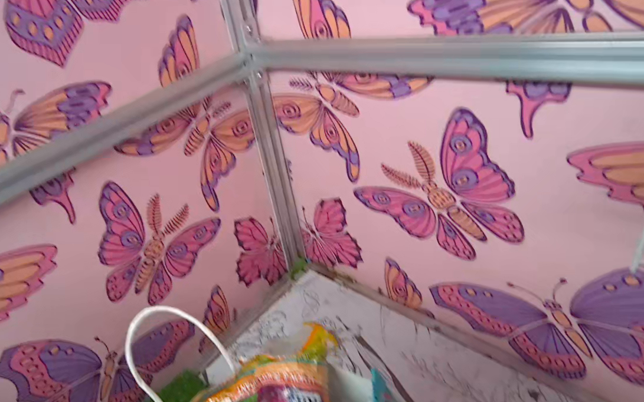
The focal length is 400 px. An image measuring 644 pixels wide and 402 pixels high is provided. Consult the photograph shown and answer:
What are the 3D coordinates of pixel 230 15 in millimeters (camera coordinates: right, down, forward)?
(-140, -258, 611)

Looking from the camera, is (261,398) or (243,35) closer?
(261,398)

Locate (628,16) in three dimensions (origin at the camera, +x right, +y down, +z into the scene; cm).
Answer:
(24.9, -14.0, 37.0)

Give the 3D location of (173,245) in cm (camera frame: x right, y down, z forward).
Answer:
(-24.2, 6.9, 62.1)

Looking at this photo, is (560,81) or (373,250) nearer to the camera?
(560,81)

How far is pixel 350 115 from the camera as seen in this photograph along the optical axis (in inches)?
23.67

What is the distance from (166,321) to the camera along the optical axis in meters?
0.638

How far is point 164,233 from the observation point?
1.985 ft

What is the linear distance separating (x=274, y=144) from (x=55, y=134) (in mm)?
348

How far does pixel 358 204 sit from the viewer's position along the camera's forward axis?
2.222ft

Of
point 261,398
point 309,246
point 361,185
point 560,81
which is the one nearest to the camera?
point 261,398

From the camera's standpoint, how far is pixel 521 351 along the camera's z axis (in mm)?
597

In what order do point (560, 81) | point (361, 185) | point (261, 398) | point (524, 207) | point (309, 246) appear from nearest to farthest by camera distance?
point (261, 398) < point (560, 81) < point (524, 207) < point (361, 185) < point (309, 246)

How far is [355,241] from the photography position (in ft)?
2.380

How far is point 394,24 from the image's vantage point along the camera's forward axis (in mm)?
494

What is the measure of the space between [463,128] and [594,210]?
0.515 ft

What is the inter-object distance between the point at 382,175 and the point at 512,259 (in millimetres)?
203

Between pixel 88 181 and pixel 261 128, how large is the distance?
0.297 meters

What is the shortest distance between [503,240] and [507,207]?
0.048 m

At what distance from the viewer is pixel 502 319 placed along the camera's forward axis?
1.945 ft

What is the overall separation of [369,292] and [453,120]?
0.352 m

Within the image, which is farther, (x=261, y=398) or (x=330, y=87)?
(x=330, y=87)

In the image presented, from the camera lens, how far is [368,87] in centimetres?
55.8
